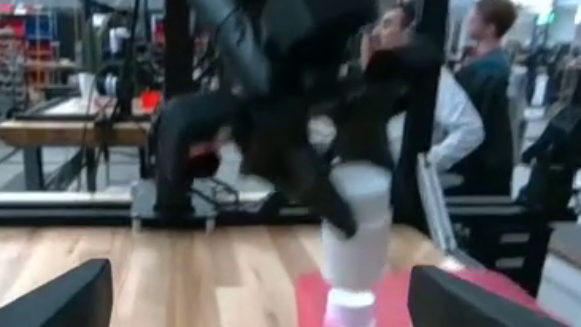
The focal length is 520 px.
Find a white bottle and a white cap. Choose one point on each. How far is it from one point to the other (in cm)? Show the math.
White bottle: pixel (357, 253), depth ~ 30.7 cm
White cap: pixel (362, 181), depth ~ 29.6 cm
Offset across the image ~ 4.2 cm
Depth offset = 30.7 - 29.6 = 1.1 cm
Distance = sqrt(offset across the image**2 + depth offset**2) = sqrt(4.2**2 + 1.1**2) = 4.3 cm
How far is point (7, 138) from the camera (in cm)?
176.5
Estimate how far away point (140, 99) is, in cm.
192.4
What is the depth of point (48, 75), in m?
4.415
